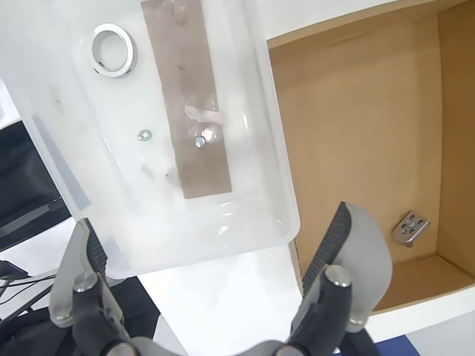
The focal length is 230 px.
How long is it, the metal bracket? roughly 0.042m
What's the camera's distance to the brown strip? roughly 0.253m
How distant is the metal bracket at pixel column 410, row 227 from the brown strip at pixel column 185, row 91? roughly 0.320m
